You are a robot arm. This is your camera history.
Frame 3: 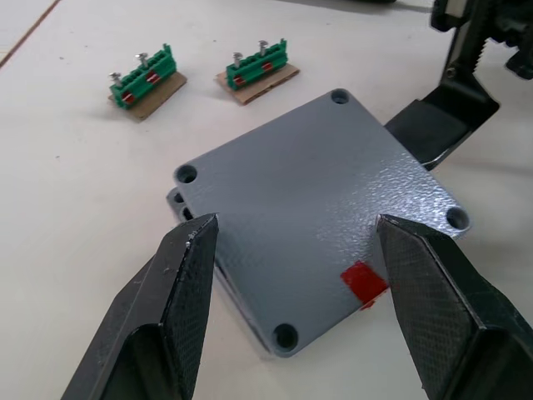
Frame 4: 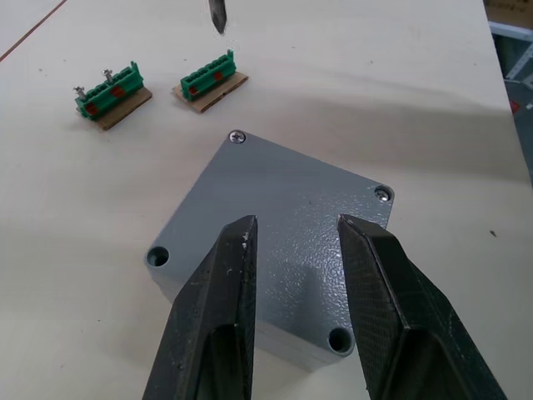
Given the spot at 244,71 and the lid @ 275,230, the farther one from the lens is the spot at 244,71.
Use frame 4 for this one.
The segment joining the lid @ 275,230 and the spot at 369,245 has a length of 51 millimetres.
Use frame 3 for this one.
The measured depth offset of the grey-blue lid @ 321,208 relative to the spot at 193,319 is 35 millimetres.
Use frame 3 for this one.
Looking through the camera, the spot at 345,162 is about 114 millimetres away.
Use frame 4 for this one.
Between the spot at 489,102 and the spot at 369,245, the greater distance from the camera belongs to the spot at 489,102.
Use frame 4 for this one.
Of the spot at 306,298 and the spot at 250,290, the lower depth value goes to the spot at 250,290.
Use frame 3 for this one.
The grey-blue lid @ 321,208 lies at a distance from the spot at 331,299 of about 28 millimetres.
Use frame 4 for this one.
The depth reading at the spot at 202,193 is 127 millimetres.
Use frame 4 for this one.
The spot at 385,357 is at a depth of 64 millimetres.
